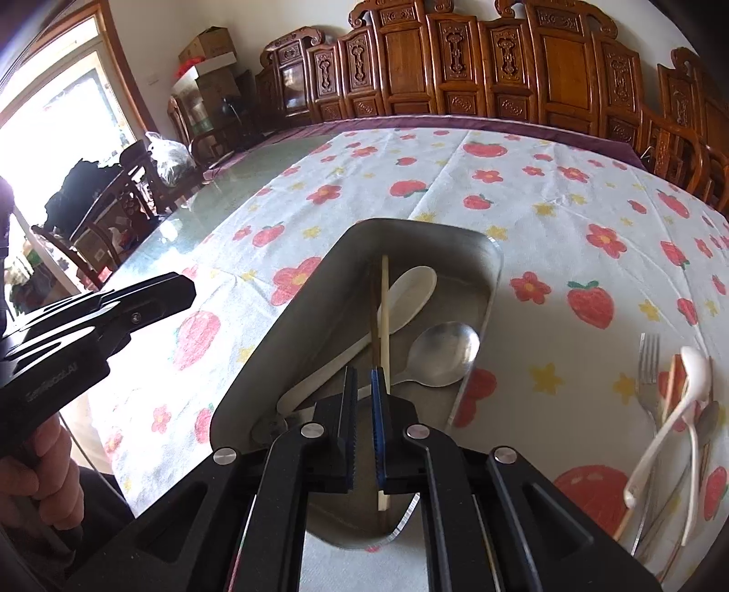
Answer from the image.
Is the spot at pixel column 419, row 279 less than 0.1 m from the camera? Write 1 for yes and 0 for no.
0
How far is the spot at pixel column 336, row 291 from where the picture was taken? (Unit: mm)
222 mm
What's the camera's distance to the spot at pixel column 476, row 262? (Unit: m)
0.197 m
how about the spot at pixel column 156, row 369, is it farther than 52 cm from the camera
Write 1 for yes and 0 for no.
0
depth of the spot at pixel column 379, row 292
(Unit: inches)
9.2 in
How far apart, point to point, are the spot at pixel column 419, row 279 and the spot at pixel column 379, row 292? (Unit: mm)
40 mm
